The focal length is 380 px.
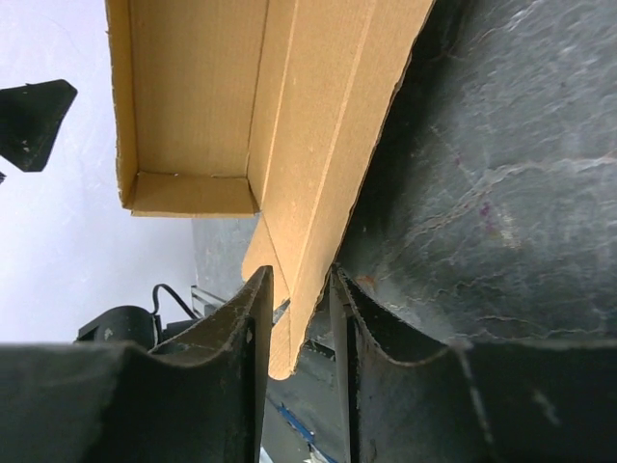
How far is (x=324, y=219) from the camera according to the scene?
6.86 inches

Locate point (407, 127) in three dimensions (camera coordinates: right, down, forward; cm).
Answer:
(3.7, -3.8, 13.7)

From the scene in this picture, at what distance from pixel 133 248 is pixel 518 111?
0.723m

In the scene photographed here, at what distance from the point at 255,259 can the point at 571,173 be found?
0.733 ft

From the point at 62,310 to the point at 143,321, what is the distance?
35.4cm

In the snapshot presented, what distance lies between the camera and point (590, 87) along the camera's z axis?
0.267 ft

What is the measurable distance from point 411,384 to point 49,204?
2.525 ft

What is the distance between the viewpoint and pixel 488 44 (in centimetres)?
10.3

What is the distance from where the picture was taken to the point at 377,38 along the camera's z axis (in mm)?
130

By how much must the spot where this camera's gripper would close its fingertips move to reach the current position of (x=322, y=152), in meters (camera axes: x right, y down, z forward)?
(0.010, -0.056, 0.031)

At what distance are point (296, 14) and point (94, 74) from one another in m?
0.660

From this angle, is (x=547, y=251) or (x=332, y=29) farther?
(x=332, y=29)

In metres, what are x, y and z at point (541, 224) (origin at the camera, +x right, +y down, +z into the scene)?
(0.059, -0.002, 0.094)

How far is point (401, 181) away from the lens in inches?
5.59

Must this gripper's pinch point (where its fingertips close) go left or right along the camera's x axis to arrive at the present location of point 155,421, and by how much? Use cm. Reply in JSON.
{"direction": "left", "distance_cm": 1.7}

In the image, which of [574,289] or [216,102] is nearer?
[574,289]

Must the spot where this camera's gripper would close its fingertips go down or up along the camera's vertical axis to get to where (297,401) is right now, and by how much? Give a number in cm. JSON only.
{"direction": "down", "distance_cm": 9.8}

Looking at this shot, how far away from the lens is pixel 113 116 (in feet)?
2.326

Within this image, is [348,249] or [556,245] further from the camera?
[348,249]

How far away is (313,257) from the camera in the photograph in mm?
189

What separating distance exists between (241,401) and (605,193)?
0.308 feet

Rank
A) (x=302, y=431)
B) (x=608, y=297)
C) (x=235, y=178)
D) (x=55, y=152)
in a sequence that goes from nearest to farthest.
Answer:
(x=608, y=297) → (x=302, y=431) → (x=235, y=178) → (x=55, y=152)

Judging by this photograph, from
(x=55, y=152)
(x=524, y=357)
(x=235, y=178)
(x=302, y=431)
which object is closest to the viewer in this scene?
(x=524, y=357)

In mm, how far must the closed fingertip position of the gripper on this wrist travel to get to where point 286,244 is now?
87

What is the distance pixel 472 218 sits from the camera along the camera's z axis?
0.113 metres

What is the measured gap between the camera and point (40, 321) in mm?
641

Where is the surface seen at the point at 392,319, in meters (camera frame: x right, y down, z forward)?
(0.021, 0.022, 0.094)
